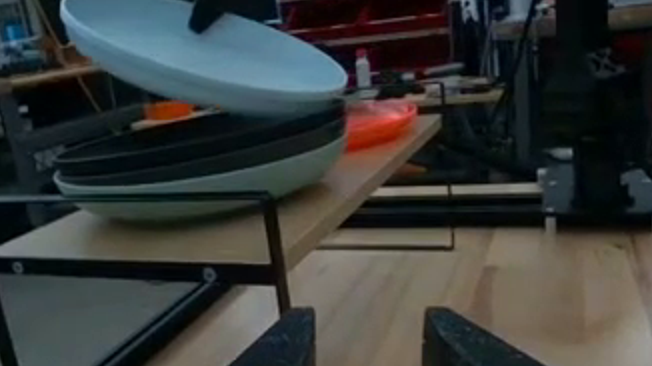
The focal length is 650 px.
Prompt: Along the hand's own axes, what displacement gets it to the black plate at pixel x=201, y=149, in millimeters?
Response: left by 75 millimeters, down by 22 millimeters, forward by 246 millimeters

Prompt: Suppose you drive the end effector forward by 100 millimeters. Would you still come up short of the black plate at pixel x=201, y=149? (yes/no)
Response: yes

